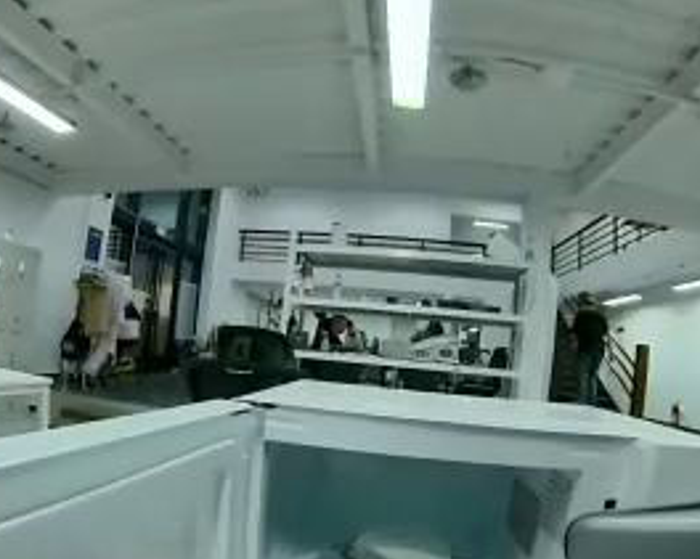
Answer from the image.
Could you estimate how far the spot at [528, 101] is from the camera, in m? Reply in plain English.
Roughly 2.6 metres from the viewpoint.
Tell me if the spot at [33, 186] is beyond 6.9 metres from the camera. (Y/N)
N
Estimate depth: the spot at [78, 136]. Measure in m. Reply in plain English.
About 3.3 metres from the camera.
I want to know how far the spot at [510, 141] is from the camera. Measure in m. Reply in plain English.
I'd say 3.2 metres.
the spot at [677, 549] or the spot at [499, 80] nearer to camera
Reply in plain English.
Should be the spot at [677, 549].
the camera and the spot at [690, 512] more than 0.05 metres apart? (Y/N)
Y
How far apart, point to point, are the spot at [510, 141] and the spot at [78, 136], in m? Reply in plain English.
Around 3.8 metres.
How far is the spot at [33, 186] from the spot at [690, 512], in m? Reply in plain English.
approx 5.1 metres
